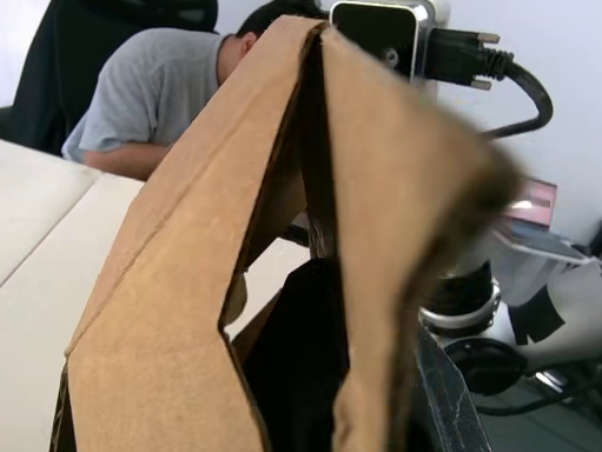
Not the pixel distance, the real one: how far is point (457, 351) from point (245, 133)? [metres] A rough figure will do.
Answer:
0.30
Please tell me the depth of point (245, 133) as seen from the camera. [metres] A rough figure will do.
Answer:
0.06
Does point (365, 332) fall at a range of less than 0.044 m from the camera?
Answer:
No.
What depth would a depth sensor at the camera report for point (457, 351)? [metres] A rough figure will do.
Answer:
0.32
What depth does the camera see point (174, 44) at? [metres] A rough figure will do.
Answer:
0.96
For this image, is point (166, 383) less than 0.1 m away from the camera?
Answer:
Yes.
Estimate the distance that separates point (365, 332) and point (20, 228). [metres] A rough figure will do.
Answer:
0.52
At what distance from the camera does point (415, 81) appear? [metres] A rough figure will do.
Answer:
0.19
